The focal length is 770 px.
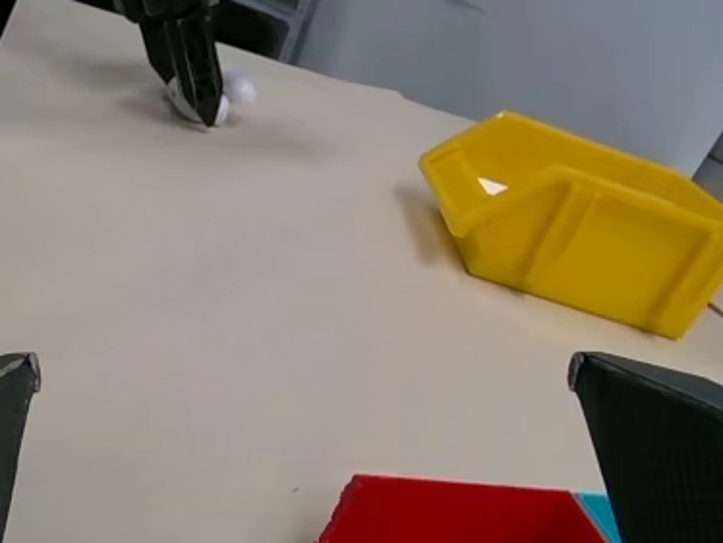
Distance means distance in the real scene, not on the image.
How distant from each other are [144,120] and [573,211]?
0.918 feet

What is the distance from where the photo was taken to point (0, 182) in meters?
0.354

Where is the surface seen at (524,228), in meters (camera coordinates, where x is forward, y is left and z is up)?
(0.457, -0.093, 0.024)

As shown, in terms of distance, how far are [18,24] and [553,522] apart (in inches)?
21.66

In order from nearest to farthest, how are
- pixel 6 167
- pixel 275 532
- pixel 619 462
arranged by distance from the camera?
pixel 619 462 < pixel 275 532 < pixel 6 167

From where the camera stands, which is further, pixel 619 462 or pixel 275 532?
pixel 275 532

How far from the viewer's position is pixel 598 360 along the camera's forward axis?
10.2 cm

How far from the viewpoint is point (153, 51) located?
0.487 meters

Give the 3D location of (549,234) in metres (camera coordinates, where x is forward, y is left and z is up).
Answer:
(0.456, -0.107, 0.021)

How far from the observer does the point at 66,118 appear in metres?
0.458

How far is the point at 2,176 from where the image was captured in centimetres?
36.1

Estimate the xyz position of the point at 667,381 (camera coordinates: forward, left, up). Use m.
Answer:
(0.089, -0.034, -0.012)

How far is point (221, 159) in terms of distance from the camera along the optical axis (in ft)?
1.627

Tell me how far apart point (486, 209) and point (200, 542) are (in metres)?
0.284

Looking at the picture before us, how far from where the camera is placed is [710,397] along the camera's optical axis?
82 millimetres

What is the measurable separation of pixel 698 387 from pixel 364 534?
148 mm

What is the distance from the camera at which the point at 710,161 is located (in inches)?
29.43

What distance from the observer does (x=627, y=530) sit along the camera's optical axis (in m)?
0.091

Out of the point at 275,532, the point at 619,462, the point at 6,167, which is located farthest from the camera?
the point at 6,167

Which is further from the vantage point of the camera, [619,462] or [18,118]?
[18,118]
